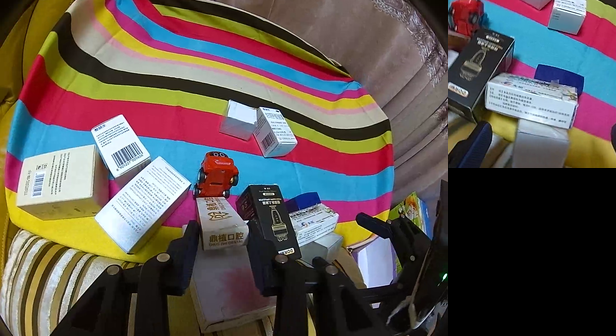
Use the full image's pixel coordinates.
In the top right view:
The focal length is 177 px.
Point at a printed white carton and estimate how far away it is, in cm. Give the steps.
Position in the image: (532, 100)
Endpoints: (485, 89), (576, 109)
Span in pixels = √((576 − 485)² + (109 − 89)²) = 93 px
True span ≈ 7.3 cm
Depth = focal length × true span / span in pixels = 177 × 7.3 / 93 = 13.9 cm
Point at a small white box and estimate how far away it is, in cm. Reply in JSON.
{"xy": [541, 149], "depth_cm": 11.8}
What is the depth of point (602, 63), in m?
0.223
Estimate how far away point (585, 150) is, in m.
0.169
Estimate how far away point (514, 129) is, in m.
0.165
